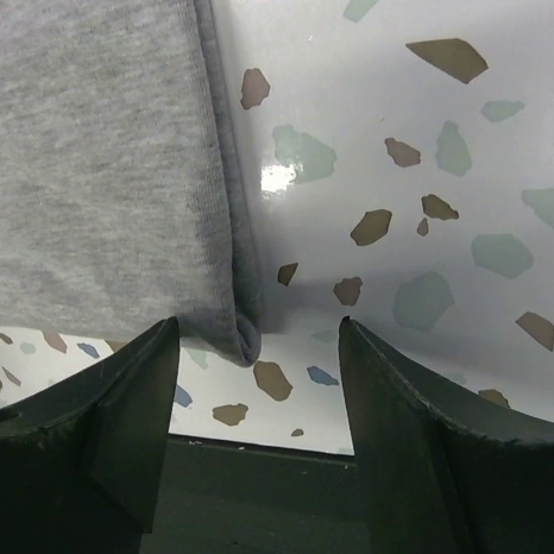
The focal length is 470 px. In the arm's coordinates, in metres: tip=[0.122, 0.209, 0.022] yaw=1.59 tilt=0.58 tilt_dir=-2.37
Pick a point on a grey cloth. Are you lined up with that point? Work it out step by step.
Grey cloth: at (58, 186)
Going straight down, the gripper lands at: (276, 309)
Error right in the image ≈ -0.072 m
Error up in the image ≈ 0.040 m
Image right, in the arm's axes = (cos(yaw), sin(yaw)) = (cos(1.59), sin(1.59)) = (-0.019, 1.000)
Image up, in the arm's axes = (-sin(yaw), cos(yaw)) = (-1.000, -0.019)
Move = error right × image right + error up × image up = -0.072 × (-0.019, 1.000) + 0.040 × (-1.000, -0.019) = (-0.039, -0.073) m
New position = tip + move = (0.122, 0.209) + (-0.039, -0.073) = (0.083, 0.136) m
Length of the move = √((-0.039)² + (-0.073)²) = 0.083 m
Lined up (within 0.02 m)? 0.083 ≥ 0.02, so no
